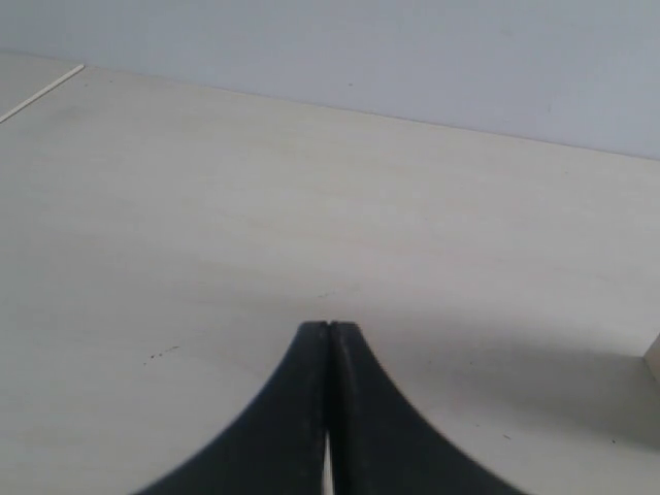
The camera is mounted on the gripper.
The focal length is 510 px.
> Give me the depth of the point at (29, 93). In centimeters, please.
58.8 centimeters
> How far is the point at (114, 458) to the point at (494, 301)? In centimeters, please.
28.3 centimeters
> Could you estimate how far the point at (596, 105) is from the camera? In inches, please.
25.2 inches
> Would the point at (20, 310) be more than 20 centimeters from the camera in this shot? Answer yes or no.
Yes
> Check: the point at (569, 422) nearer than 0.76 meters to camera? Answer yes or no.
Yes
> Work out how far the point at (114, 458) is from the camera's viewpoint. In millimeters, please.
265 millimeters
